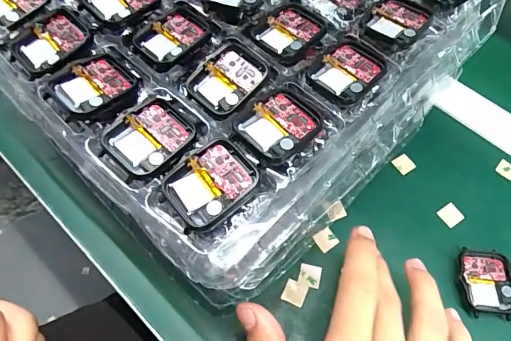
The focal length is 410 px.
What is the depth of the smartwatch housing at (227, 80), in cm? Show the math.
Endpoints: (203, 107), (256, 56)
Actual size: about 4.4 cm
Size in the image = sqrt((256 - 203)^2 + (107 - 56)^2) = 74 px
Distance = focal length * actual size / size in the image = 410 * 4.4 / 74 = 24.4 cm
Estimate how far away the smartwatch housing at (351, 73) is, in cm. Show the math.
Endpoints: (321, 95), (372, 50)
Actual size: about 4.1 cm
Size in the image = sqrt((372 - 321)^2 + (95 - 50)^2) = 68 px
Distance = focal length * actual size / size in the image = 410 * 4.1 / 68 = 24.7 cm
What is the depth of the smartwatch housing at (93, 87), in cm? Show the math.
Endpoints: (55, 102), (133, 73)
Actual size: about 4.9 cm
Size in the image = sqrt((133 - 55)^2 + (102 - 73)^2) = 83 px
Distance = focal length * actual size / size in the image = 410 * 4.9 / 83 = 24.2 cm
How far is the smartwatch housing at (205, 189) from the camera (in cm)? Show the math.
Endpoints: (177, 212), (243, 156)
Actual size: about 4.4 cm
Size in the image = sqrt((243 - 177)^2 + (212 - 156)^2) = 87 px
Distance = focal length * actual size / size in the image = 410 * 4.4 / 87 = 20.7 cm
